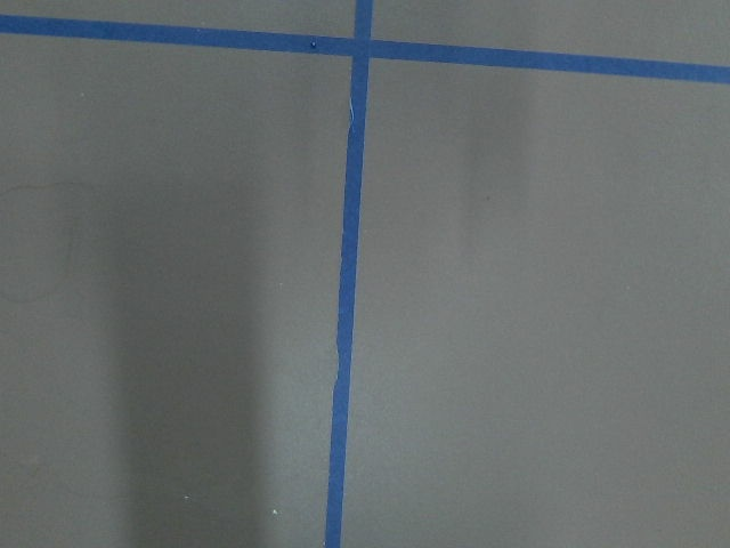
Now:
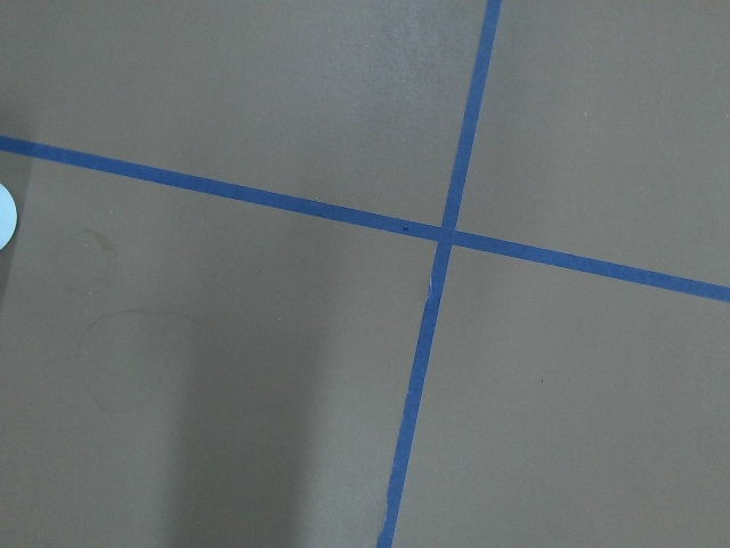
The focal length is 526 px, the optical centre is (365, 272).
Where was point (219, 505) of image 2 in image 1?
[162, 380]
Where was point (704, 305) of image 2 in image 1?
[659, 88]
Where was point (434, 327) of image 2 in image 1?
[362, 156]
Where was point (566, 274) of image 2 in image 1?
[502, 74]
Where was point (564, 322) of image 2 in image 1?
[505, 129]
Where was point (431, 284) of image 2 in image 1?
[352, 108]
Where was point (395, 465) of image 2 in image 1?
[342, 311]
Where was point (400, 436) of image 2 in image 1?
[343, 280]
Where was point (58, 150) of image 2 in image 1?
out of view
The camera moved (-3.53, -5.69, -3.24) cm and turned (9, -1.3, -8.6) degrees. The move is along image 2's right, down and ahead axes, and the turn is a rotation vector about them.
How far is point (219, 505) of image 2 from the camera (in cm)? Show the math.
Same point in image 1: (162, 380)
Lens distortion: small
With the camera's turn undone = (162, 380) rotated by (-9, 1.3, 8.6) degrees = (147, 436)
Disparity in x = 147 − 219 = -72 px
Pixels from centre = 147 − 365 = -218 px
Depth = (focal length × move right − pixels from centre × move ahead) ÷ disparity = (526 × (-3.53) − (-218) × (-3.24)) ÷ (-72) = (-1856.78 − 706.32) ÷ (-72) = -2563.1 ÷ (-72) = 35.6 cm
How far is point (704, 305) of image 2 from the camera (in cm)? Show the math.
Same point in image 1: (659, 88)
Lens distortion: small
With the camera's turn undone = (659, 88) rotated by (-9, 1.3, 8.6) degrees = (682, 220)
Disparity in y = 220 − 305 = -85 px
Pixels from centre = 220 − 272 = -52 px
Depth = (focal length × move down − pixels from centre × move ahead) ÷ disparity = (526 × (-5.69) − (-52) × (-3.24)) ÷ (-85) = (-2992.94 − 168.48) ÷ (-85) = -3161.42 ÷ (-85) = 37.2 cm
